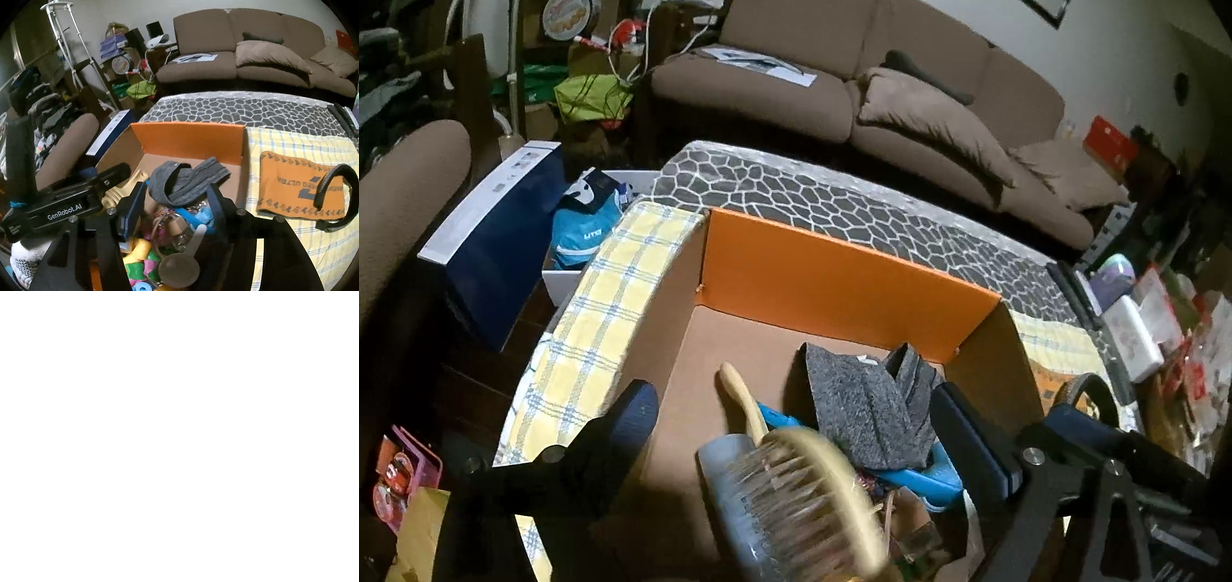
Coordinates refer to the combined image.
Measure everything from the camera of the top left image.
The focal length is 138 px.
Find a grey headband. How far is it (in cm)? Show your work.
Position in the image: (180, 181)
Endpoints: (152, 199), (215, 157)
Size in the image = sqrt((215 - 152)^2 + (199 - 157)^2) = 76 px
Physical size ≈ 12.7 cm
Depth = focal length * physical size / size in the image = 138 * 12.7 / 76 = 23.1 cm
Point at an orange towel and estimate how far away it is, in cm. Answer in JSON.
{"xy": [291, 185], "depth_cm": 17.5}
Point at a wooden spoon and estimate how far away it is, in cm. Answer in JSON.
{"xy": [181, 266], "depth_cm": 10.8}
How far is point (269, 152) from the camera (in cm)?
22.7
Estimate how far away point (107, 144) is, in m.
0.721
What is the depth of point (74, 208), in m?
0.080
